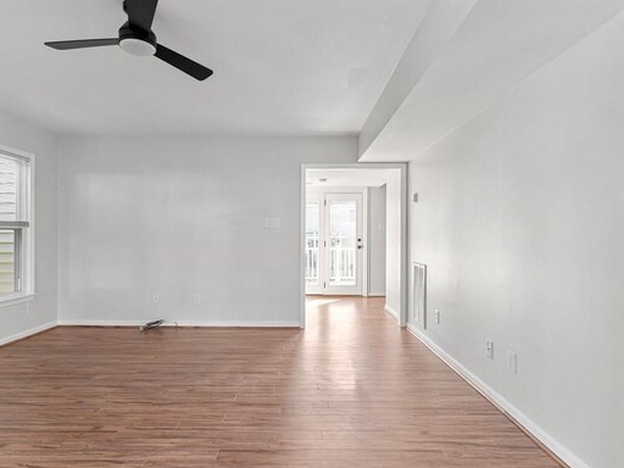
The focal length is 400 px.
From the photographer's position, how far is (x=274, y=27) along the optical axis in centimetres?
251

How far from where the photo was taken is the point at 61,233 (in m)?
5.22

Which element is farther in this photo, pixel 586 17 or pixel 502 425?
pixel 502 425

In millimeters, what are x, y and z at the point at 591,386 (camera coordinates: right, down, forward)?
(1340, 734, 1901)

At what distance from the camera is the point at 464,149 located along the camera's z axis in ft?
11.2

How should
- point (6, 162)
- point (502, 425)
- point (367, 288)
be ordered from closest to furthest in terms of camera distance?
1. point (502, 425)
2. point (6, 162)
3. point (367, 288)

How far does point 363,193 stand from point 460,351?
5.10 m

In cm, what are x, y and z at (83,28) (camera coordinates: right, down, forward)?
(-145, -130, 254)

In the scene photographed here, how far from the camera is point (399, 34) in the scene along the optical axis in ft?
8.48

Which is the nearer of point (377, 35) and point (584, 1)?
point (584, 1)

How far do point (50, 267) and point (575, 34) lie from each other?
227 inches

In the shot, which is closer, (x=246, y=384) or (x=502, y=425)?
(x=502, y=425)

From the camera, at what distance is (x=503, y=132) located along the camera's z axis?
2.75 metres

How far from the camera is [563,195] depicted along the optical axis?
212cm

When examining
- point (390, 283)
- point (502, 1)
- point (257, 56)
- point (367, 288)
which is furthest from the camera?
point (367, 288)

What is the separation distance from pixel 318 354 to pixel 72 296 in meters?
3.49

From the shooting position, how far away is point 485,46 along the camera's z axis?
2.02 meters

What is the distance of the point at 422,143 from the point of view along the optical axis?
4153 millimetres

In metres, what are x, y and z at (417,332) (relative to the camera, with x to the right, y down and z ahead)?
(1.27, 1.19, 4.78)

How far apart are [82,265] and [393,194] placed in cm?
453

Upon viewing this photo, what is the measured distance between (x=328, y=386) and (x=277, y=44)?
101 inches

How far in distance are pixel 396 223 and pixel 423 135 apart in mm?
2091

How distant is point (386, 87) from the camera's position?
3.42 metres
